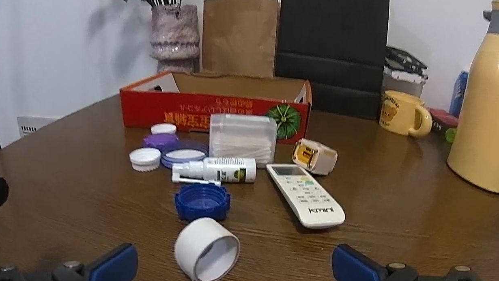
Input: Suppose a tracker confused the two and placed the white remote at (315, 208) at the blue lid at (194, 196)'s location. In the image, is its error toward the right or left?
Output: Left
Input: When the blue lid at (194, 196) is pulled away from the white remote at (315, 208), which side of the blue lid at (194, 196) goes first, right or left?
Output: Left
